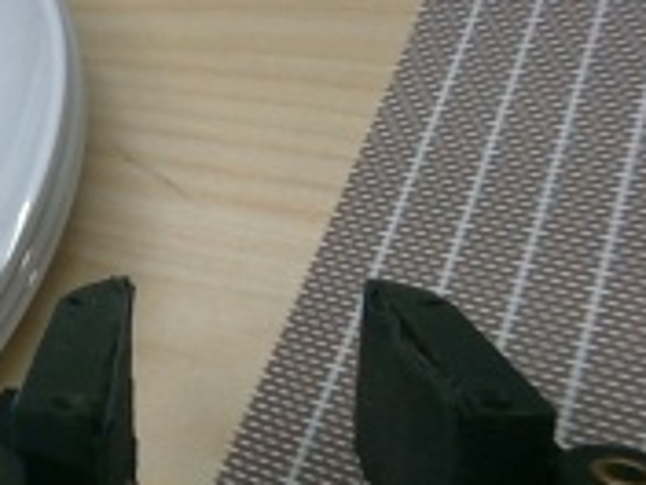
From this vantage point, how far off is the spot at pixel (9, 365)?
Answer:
6.1 in
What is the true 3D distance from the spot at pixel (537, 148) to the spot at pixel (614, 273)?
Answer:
1.2 in
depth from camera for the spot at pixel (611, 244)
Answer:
6.2 in
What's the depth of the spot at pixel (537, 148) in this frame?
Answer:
6.8 in
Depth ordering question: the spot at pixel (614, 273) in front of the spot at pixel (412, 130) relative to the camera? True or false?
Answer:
true
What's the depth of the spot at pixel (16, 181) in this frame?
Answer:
5.8 in
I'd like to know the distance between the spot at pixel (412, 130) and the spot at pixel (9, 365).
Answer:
3.9 in
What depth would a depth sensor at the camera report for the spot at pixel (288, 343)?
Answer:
6.0 in
